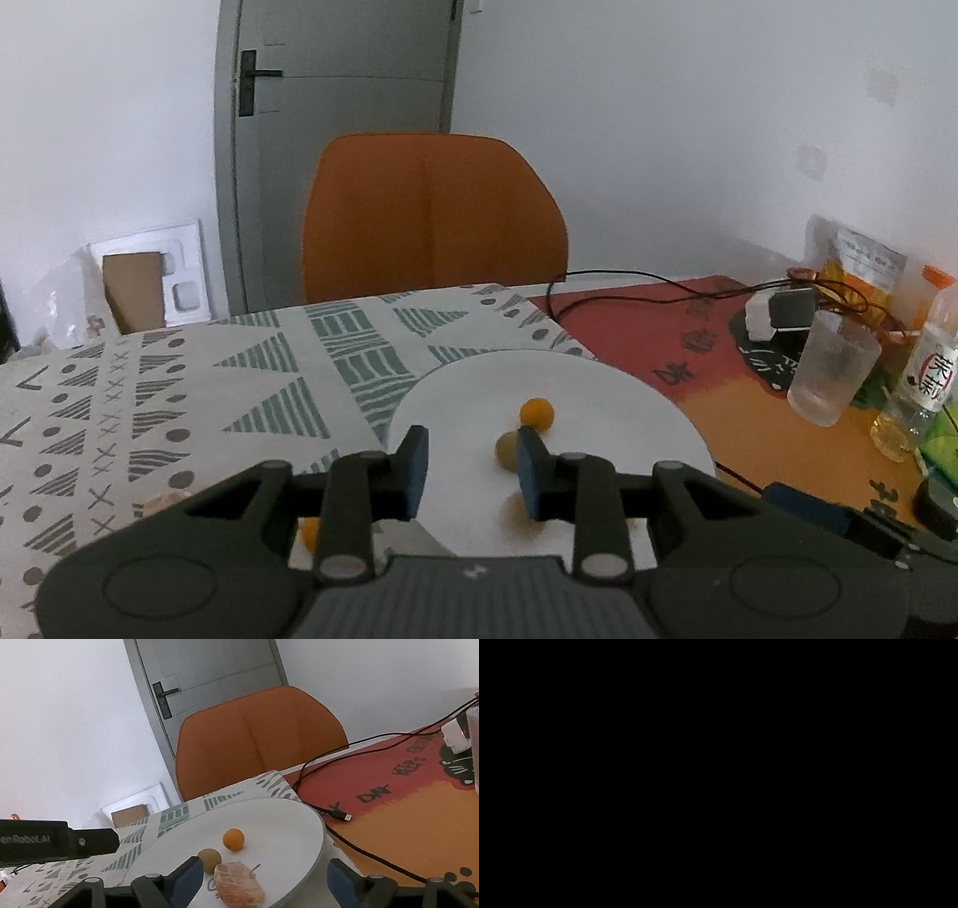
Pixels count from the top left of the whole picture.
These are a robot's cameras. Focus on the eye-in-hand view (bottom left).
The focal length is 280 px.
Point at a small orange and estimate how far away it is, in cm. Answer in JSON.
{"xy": [233, 839], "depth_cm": 30.4}
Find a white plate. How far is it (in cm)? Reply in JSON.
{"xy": [304, 832], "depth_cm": 26.4}
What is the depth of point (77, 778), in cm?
154.5
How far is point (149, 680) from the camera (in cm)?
148.8
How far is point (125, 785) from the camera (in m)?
1.64
